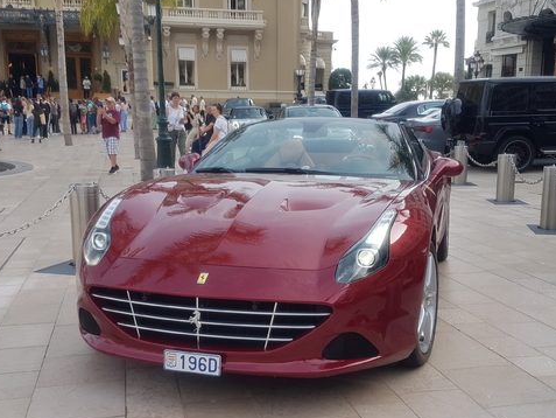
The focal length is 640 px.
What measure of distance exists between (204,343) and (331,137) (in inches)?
91.0

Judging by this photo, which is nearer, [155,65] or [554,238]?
[554,238]

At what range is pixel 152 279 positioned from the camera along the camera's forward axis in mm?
3305

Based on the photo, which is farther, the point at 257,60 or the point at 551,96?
the point at 257,60

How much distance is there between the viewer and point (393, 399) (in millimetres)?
3536

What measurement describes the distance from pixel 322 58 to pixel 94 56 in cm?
1862

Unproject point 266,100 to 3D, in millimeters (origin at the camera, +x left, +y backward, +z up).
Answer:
(798, -43538, 7392)

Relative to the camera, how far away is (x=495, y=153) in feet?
46.8

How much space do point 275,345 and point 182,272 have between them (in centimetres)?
60

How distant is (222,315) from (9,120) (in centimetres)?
2986

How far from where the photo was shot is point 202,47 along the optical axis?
4223 centimetres

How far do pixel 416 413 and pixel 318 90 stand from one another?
1888 inches

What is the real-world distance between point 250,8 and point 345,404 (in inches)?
1639

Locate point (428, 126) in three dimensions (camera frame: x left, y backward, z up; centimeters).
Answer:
(-382, -1613, 209)

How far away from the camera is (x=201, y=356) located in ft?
10.6

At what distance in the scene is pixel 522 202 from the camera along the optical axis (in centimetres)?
1085

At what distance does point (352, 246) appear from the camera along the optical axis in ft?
11.1

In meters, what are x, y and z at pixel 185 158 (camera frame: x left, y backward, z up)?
(0.76, -5.26, 0.42)

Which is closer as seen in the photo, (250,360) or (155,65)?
(250,360)

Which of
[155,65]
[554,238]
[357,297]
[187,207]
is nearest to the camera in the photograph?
[357,297]

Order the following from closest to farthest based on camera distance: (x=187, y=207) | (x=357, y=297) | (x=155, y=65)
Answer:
(x=357, y=297)
(x=187, y=207)
(x=155, y=65)

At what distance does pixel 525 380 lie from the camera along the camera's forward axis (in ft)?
12.5

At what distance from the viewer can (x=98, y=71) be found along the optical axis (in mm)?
39570
